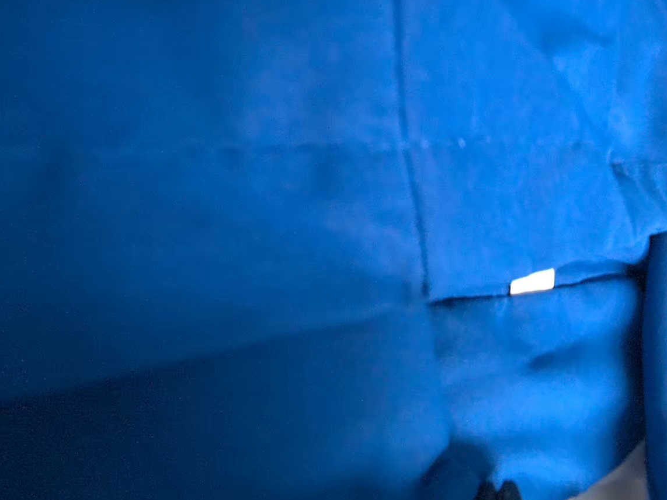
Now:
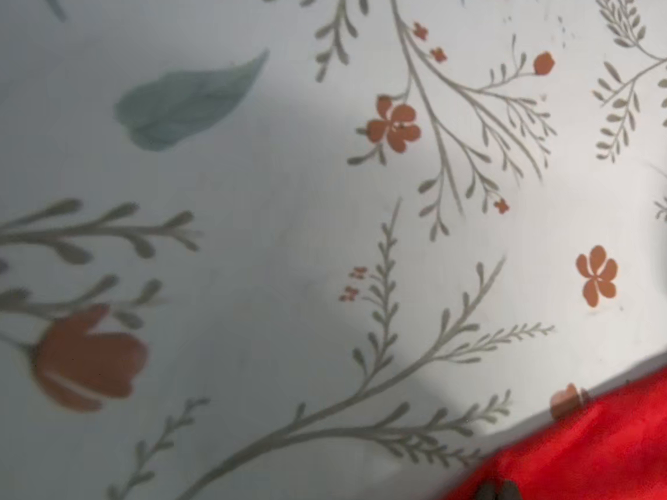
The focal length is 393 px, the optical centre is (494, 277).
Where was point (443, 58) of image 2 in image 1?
out of view
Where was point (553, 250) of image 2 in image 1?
out of view
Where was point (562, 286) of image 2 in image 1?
out of view
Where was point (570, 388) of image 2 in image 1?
out of view
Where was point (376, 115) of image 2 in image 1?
out of view
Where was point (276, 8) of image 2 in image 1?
out of view
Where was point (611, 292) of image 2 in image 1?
out of view
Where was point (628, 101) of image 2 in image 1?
out of view
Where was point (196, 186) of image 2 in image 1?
out of view
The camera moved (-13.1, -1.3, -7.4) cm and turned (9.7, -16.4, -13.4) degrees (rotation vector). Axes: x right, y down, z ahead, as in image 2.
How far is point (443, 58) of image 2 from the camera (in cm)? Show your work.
In image 1: out of view, so can't triangulate
Depth by eye ≈ 10.7 cm
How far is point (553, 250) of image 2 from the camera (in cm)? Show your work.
In image 1: out of view, so can't triangulate
Depth by eye ≈ 11.5 cm
